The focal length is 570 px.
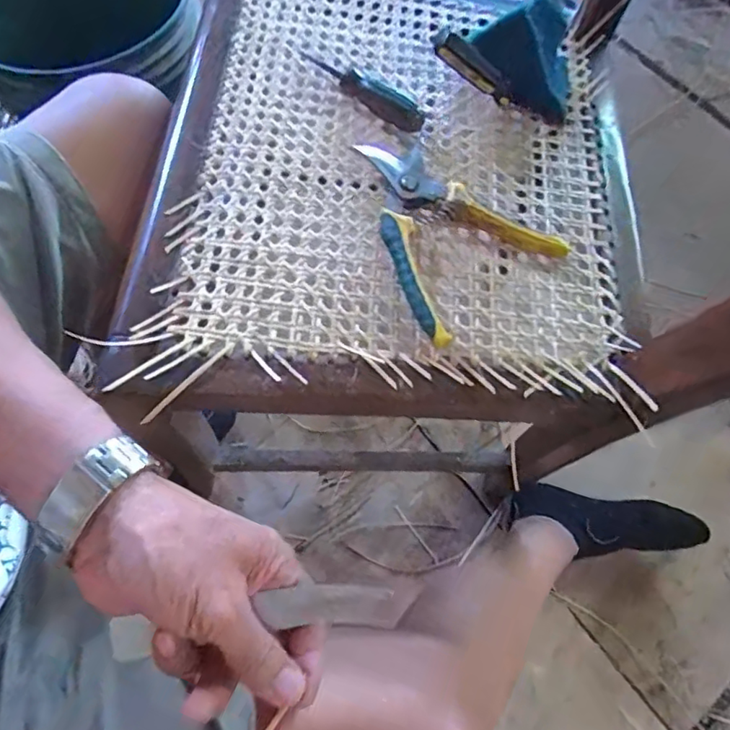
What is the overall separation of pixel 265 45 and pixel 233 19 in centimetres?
4.4

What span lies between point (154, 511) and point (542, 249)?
34.6 centimetres

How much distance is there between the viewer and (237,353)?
0.408m

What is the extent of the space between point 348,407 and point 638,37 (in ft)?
4.126

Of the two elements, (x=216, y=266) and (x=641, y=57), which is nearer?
(x=216, y=266)

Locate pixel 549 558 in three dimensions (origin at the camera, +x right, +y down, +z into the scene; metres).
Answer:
(0.207, 0.217, 0.639)

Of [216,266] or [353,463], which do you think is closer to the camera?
[216,266]

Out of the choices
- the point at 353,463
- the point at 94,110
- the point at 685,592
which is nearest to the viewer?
the point at 94,110

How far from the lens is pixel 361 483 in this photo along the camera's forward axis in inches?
31.83

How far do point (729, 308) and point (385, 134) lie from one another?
0.304m

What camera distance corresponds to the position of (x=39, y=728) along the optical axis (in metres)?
0.336

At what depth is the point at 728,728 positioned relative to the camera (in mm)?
702

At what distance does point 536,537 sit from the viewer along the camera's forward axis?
669 millimetres

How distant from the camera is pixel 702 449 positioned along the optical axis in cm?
85.2

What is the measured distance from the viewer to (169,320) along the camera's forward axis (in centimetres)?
41.4

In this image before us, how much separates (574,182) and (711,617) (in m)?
0.645

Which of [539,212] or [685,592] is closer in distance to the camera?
[539,212]

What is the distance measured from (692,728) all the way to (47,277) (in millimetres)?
892

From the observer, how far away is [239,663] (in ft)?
0.895

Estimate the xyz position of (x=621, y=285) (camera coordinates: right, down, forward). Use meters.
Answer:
(0.200, -0.062, 0.445)

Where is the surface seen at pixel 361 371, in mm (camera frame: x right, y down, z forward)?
(-3, 5, 409)

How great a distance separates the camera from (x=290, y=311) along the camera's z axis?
42.5 cm

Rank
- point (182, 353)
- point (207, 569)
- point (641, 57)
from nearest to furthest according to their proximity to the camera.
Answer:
point (207, 569)
point (182, 353)
point (641, 57)
